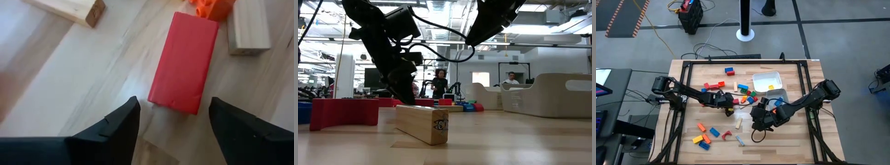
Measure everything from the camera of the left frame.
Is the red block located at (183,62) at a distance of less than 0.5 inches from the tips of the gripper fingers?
No.
